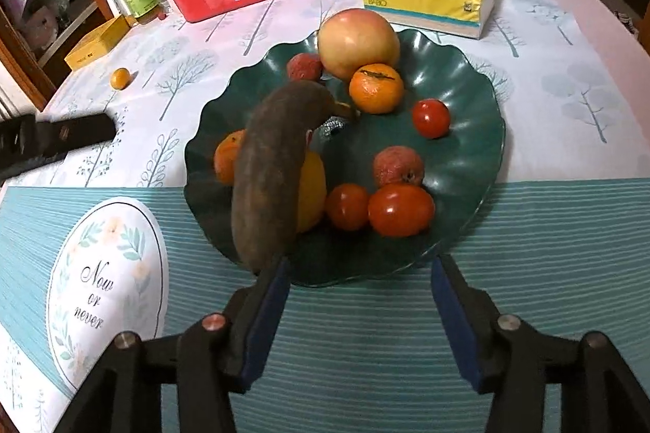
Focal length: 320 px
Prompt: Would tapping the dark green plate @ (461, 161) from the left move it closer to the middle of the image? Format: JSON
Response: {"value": "no"}

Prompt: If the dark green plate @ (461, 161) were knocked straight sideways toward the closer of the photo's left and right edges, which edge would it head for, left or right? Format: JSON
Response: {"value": "right"}

